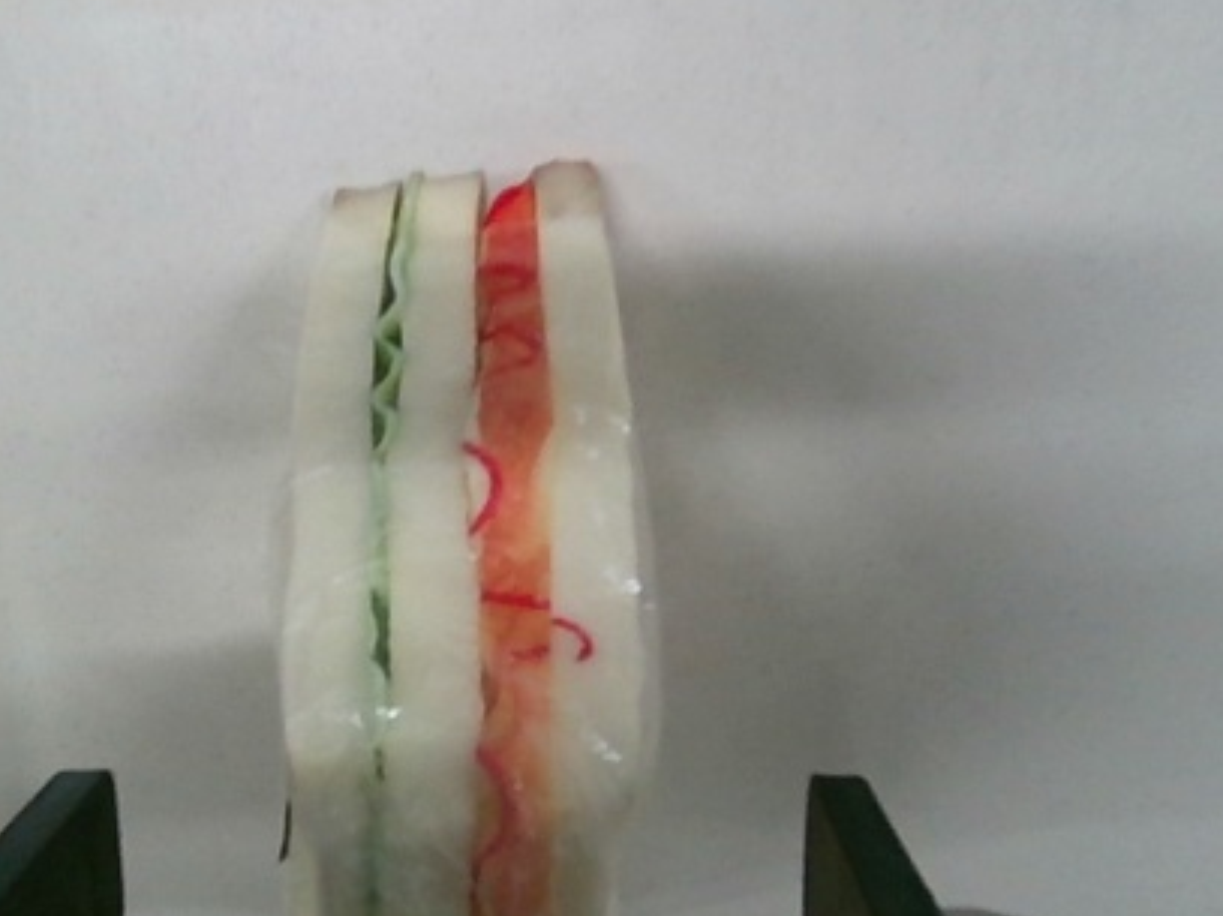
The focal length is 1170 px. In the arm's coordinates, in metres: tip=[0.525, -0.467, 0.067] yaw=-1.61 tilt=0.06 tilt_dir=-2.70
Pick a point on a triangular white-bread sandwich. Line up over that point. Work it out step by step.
Triangular white-bread sandwich: pixel (467, 671)
Going straight down, the gripper lands at: (471, 791)
Gap right in the picture: about 0.000 m
Gap up in the picture: about 0.023 m
Picture right, in the arm's axes = (cos(yaw), sin(yaw)) = (cos(-1.61), sin(-1.61)) = (-0.039, -0.999)
Picture up, in the arm's axes = (-sin(yaw), cos(yaw)) = (0.999, -0.039)
Move = gap right * picture right + gap up * picture up = 0.000 * (-0.039, -0.999) + 0.023 * (0.999, -0.039) = (0.023, -0.001) m
Goal = tip + move = (0.525, -0.467) + (0.023, -0.001) = (0.548, -0.468) m
Distance to move = sqrt(0.023^2 + (-0.001)^2) = 0.023 m
Lined up already (within 0.02 m)? 0.023 >= 0.02, so no
